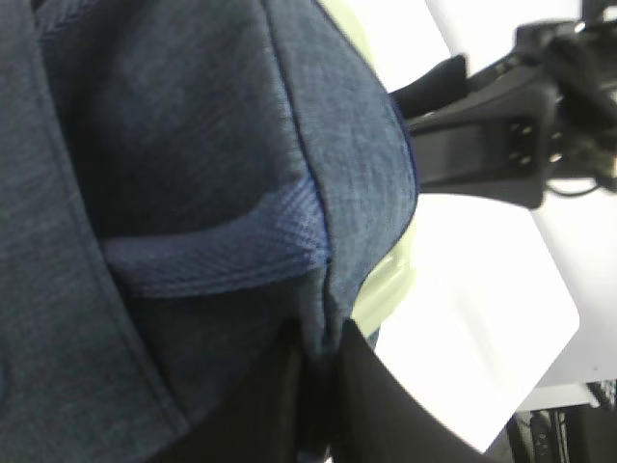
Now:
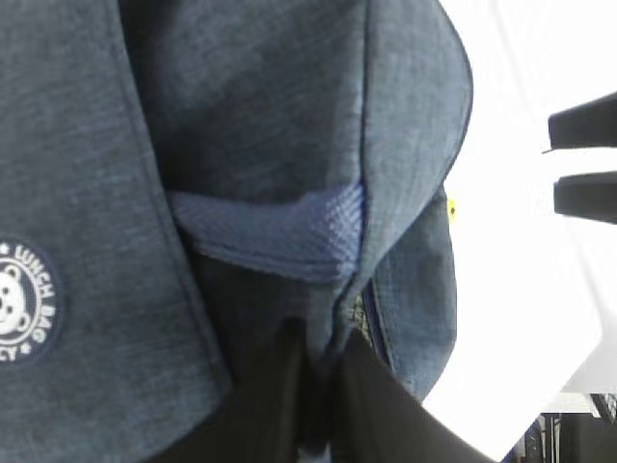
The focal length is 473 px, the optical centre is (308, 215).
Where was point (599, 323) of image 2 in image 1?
[573, 311]
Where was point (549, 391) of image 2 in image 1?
[521, 387]
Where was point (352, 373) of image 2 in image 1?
on the gripper
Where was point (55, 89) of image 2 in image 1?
out of view
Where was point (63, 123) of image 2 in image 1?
out of view
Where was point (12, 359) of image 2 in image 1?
out of view
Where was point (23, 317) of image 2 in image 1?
out of view
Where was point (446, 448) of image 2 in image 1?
on the gripper
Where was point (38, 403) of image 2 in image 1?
out of view
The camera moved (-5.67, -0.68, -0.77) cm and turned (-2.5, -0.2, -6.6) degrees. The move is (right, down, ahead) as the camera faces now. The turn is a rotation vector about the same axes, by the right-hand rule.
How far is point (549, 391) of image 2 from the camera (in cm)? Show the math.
In image 1: (521, 387)
Lens distortion: small
Without the rotation = (521, 387) rotated by (2.5, 0.2, 6.6) degrees = (500, 387)
Parallax in x = 500 - 549 = -49 px
Pixels from centre = 500 - 308 = 192 px
Depth = (focal length × move right - pixels from centre × move ahead) / parallax = (473 × (-5.67) - 192 × (-0.77)) / (-49) = (-2681.91 - (-147.84)) / (-49) = -2534.07 / (-49) = 51.7 cm
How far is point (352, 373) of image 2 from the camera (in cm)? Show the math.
In image 1: it moves with the camera, so can't triangulate
Depth ≈ 8.7 cm
